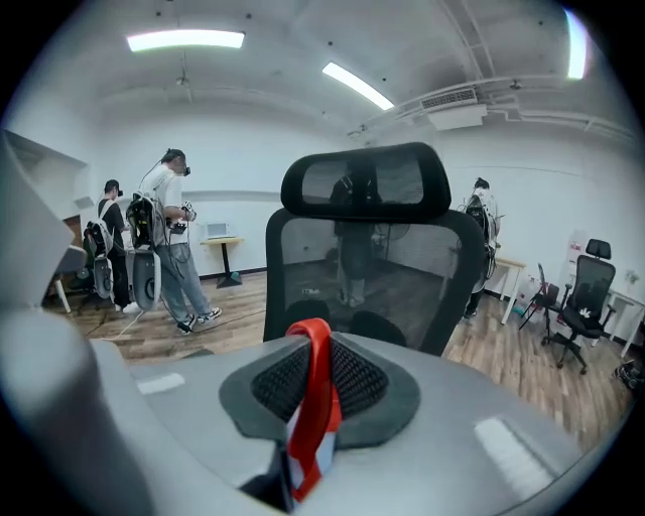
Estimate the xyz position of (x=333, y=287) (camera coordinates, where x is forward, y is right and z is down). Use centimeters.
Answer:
(34.1, 2.5, 6.6)

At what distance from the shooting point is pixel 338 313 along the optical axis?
0.33 m

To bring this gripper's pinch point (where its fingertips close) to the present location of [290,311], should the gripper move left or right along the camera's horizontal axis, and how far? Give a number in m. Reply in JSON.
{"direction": "left", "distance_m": 0.074}

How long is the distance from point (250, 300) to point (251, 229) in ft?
4.48

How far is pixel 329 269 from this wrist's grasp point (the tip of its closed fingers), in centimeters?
24.4

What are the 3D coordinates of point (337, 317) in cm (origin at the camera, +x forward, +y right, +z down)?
(33.0, 3.4, 13.4)

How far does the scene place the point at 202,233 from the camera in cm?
213.5

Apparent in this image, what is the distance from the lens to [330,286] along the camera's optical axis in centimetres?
34.4

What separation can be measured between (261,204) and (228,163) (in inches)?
35.52

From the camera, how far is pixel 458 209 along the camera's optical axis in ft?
7.19

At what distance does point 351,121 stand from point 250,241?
3.17 m

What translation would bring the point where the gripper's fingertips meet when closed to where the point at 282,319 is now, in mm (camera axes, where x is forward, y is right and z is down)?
(280, -99, 112)

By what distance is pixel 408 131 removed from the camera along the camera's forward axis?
2.54 meters

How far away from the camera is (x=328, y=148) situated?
9.533 feet

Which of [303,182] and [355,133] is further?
[355,133]

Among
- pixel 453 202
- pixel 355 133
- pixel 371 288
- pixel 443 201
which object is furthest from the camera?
pixel 355 133

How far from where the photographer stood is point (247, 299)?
1.85 meters

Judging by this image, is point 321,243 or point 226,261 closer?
point 321,243

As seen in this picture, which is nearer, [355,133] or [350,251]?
[350,251]

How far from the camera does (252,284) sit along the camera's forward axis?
2.31 metres

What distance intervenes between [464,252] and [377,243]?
17.2cm

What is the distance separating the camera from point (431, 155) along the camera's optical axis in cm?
20.2

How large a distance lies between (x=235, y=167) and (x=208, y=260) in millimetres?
1650

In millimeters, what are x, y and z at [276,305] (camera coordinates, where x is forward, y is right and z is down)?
(399, -124, 130)

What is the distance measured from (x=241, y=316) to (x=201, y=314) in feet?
1.39

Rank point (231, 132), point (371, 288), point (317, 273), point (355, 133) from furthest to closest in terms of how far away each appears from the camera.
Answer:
point (355, 133) → point (231, 132) → point (317, 273) → point (371, 288)

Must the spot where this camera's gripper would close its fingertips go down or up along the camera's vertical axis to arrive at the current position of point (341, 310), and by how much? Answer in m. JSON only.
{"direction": "down", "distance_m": 0.064}
